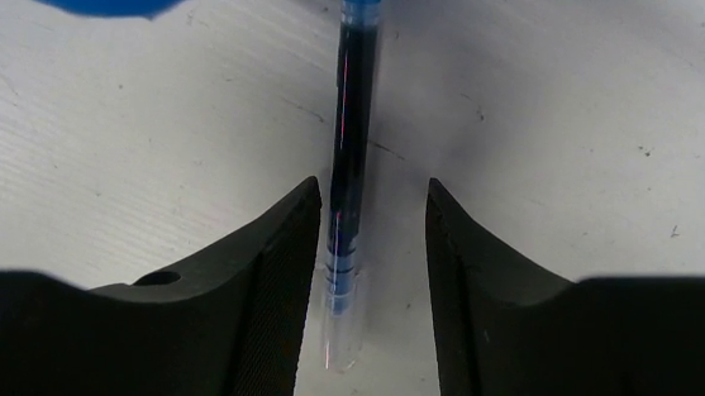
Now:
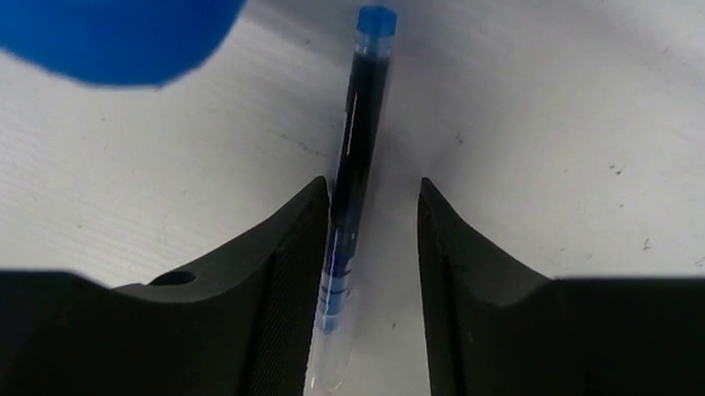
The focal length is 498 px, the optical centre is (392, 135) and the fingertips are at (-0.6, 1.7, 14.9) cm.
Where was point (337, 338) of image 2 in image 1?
[347, 319]
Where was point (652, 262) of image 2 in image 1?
[680, 250]
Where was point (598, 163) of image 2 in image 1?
[625, 144]
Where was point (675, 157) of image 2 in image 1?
out of view
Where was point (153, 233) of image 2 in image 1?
[169, 204]
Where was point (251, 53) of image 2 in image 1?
[265, 20]
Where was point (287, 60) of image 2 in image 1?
[304, 27]
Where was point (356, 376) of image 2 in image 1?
[369, 356]
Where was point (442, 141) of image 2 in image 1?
[461, 115]
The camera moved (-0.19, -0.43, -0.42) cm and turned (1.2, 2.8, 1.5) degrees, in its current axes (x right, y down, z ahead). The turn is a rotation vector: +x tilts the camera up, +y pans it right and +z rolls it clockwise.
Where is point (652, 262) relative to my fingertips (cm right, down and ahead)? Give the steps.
Same point in image 1: (680, 250)
Lens distortion: small
Without the rotation = (680, 250) rotated by (-1.2, -2.8, -1.5) degrees = (653, 251)
Disparity in y = 251 - 262 = -11 px
Pixels from centre = 251 - 135 = 116 px
Depth = (focal length × move down - pixels from centre × move ahead) / disparity = (498 × (-0.43) - 116 × (-0.42)) / (-11) = (-214.14 - (-48.72)) / (-11) = -165.42 / (-11) = 15.0 cm
Right of the camera = (x - centre x) × depth / focal length = (652 - 392) × 15.0 / 498 = 7.8 cm
Down from the camera = (y - centre y) × depth / focal length = (262 - 135) × 15.0 / 498 = 3.8 cm
Offset = (right, down, depth) - fingertips = (7.8, 3.8, 15.0) - (-0.6, 1.7, 14.9) = (8.4, 2.1, 0.1) cm
Between the fingers? no
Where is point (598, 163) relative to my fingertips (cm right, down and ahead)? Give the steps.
Same point in image 1: (625, 144)
Lens distortion: small
Without the rotation = (625, 144) rotated by (-1.2, -2.8, -1.5) degrees = (596, 148)
Disparity in y = 148 - 163 = -15 px
Pixels from centre = 148 - 135 = 13 px
Depth = (focal length × move down - pixels from centre × move ahead) / disparity = (498 × (-0.43) - 13 × (-0.42)) / (-15) = (-214.14 - (-5.46)) / (-15) = -208.68 / (-15) = 13.9 cm
Right of the camera = (x - centre x) × depth / focal length = (598 - 392) × 13.9 / 498 = 5.7 cm
Down from the camera = (y - centre y) × depth / focal length = (163 - 135) × 13.9 / 498 = 0.8 cm
Offset = (right, down, depth) - fingertips = (5.7, 0.8, 13.9) - (-0.6, 1.7, 14.9) = (6.3, -0.9, -1.0) cm
Between the fingers? no
